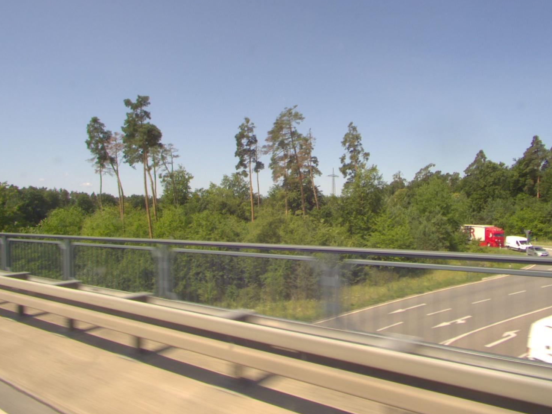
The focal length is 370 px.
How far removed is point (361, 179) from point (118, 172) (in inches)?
1720

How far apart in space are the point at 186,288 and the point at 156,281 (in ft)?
120

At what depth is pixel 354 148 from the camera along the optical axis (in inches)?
2716

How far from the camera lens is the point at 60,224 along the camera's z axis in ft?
196

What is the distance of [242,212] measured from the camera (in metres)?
69.6

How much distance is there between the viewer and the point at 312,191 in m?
77.0

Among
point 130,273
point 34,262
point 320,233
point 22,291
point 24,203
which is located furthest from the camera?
point 320,233

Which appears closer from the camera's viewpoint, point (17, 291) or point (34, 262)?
point (17, 291)

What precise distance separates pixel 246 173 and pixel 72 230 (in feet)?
93.0

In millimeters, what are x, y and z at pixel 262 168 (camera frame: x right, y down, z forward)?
(-2245, -6429, 64869)

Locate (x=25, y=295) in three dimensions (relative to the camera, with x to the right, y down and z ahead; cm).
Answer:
(-297, 102, 446)

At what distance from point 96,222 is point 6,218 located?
27.1 m

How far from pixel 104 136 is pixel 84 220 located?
13505 millimetres

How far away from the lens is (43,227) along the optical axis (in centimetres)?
5897

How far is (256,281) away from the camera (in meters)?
42.8

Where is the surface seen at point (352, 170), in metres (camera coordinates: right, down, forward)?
(14.96, -6.81, 72.05)

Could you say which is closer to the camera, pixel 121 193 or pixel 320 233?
pixel 320 233

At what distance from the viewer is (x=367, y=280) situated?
44.7 meters

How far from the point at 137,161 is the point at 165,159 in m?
8.58

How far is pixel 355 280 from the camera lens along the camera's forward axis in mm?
44965

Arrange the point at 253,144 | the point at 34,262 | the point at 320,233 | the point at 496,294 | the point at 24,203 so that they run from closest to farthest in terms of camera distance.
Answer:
the point at 34,262
the point at 24,203
the point at 496,294
the point at 320,233
the point at 253,144

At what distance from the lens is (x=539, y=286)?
37.8 metres

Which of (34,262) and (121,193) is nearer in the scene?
(34,262)
